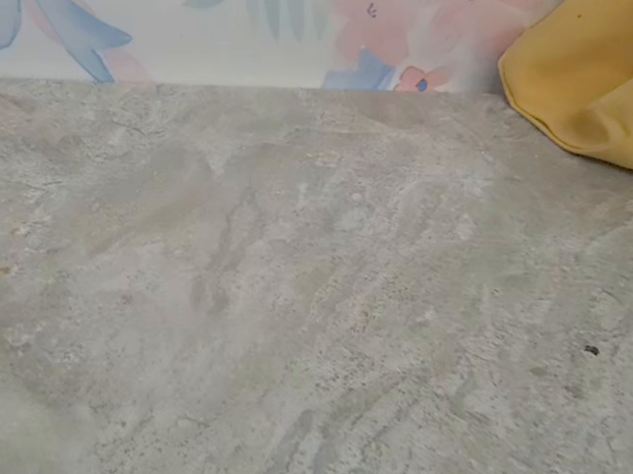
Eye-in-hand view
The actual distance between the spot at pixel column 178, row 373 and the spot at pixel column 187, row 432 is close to 2.7 cm.
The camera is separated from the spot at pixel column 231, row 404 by 26.1 cm.
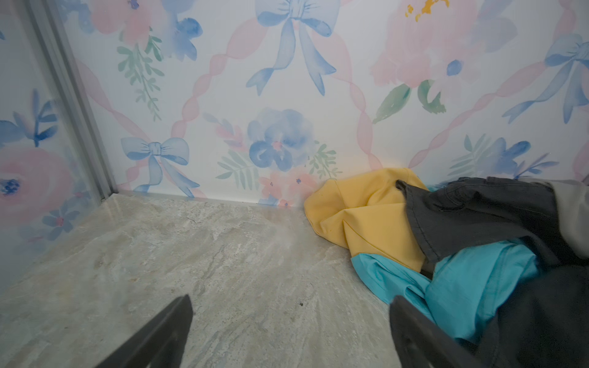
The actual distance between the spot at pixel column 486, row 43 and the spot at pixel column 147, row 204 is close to 74.3 cm.
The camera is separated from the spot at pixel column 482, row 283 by 28.8 cm.
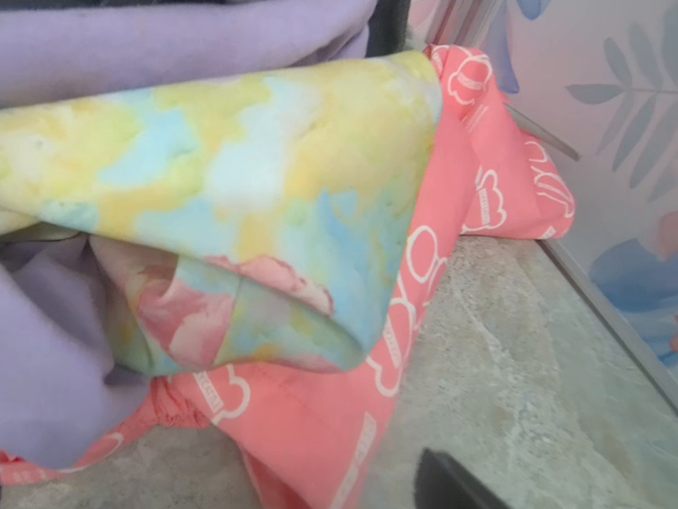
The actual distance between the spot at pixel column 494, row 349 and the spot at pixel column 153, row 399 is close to 17.3 cm.
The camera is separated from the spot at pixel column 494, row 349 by 25.7 cm.
